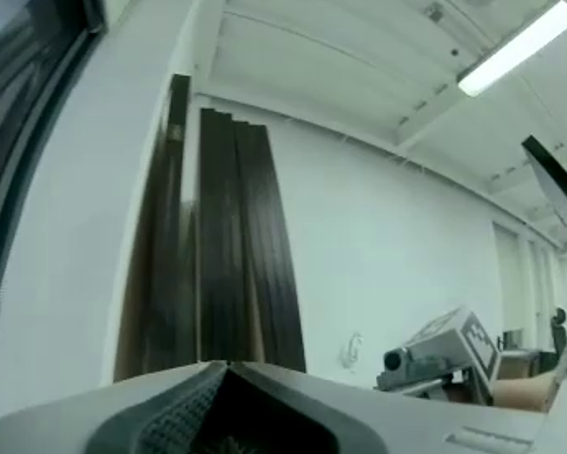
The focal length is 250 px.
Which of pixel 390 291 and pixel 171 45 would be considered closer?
pixel 171 45

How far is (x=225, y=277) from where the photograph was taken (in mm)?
647

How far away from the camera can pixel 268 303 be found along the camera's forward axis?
26.54 inches

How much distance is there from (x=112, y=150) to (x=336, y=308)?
1.728 meters

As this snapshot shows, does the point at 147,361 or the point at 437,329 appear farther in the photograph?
the point at 147,361

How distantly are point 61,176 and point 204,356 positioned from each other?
1.835 feet

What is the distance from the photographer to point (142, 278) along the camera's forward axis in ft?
1.560

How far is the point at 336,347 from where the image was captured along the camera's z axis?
1.705 m

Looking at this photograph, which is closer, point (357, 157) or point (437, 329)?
point (437, 329)

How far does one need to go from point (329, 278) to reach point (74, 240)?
169.6 cm

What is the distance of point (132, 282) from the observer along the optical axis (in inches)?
18.35

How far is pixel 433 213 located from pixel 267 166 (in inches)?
97.31

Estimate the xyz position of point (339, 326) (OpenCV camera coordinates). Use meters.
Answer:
(0.428, 0.716, 1.768)

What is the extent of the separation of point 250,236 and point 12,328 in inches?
24.86

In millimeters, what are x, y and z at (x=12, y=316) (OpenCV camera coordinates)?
(-520, 174, 282)

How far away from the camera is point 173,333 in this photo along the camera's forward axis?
46.0cm

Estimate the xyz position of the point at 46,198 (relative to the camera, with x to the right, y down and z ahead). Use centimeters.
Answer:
(-49.3, -7.3, 37.5)

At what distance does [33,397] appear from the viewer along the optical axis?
0.257m

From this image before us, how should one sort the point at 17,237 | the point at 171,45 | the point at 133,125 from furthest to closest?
the point at 171,45 > the point at 133,125 > the point at 17,237

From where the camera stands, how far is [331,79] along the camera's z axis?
191.2 centimetres

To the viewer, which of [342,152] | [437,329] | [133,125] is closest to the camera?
[437,329]

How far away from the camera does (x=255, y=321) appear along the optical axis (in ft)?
2.124

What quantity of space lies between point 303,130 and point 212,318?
1.993m
